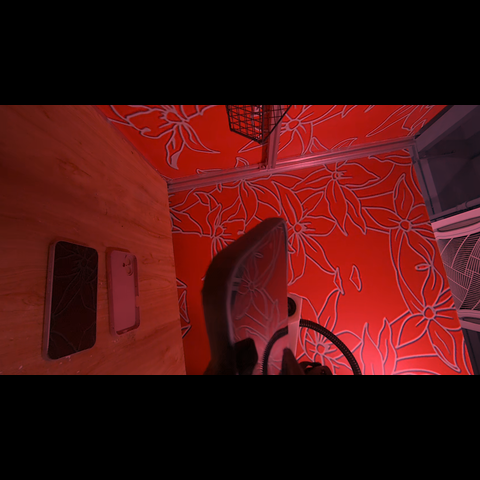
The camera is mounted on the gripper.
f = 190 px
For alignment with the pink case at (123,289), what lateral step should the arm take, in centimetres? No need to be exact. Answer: 25 centimeters to the left
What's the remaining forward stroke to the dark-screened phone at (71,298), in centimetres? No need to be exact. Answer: ~16 centimeters
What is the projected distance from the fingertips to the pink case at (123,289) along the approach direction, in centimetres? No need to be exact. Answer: ~25 centimeters
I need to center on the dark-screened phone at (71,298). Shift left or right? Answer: left
